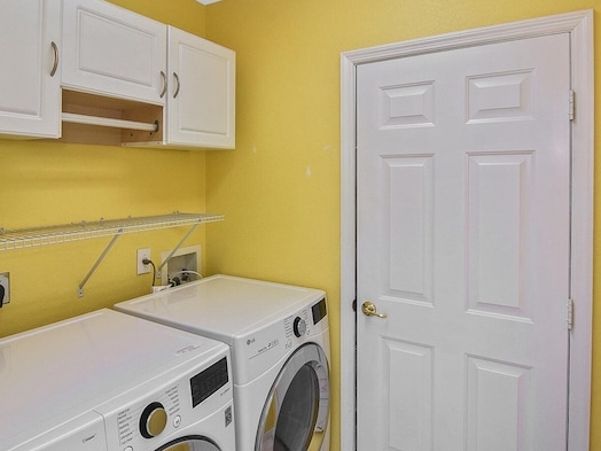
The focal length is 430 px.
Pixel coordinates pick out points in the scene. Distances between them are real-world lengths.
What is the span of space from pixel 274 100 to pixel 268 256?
0.81 meters

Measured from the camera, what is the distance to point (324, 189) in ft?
6.87

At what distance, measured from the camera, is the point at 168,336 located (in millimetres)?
1487

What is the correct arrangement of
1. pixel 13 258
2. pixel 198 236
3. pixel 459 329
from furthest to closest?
1. pixel 198 236
2. pixel 459 329
3. pixel 13 258

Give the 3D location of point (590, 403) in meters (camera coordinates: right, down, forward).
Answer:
(1.04, 0.64, 1.63)

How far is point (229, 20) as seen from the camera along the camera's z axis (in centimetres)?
232

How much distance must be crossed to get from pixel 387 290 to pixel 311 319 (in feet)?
1.22

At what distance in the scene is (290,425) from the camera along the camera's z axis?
180 cm

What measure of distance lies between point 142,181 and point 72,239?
668 mm

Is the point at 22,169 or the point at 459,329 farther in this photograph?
the point at 459,329

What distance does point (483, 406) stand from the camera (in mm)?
1805

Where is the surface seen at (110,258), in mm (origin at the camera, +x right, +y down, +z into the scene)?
(-876, 153, 1927)

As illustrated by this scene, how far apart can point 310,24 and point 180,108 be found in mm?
781

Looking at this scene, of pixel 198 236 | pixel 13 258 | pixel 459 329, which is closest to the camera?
pixel 13 258

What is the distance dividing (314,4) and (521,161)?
1195 mm

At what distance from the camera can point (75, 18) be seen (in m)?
1.39

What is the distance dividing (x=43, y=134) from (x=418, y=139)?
1.43 metres

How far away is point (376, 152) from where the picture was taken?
1.95 meters

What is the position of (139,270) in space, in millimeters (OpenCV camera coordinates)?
(-795, 220, 2069)

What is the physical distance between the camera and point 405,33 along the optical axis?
1.87 meters

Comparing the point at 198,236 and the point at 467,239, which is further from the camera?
the point at 198,236

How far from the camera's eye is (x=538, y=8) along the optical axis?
64.4 inches

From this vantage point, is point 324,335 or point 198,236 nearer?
point 324,335
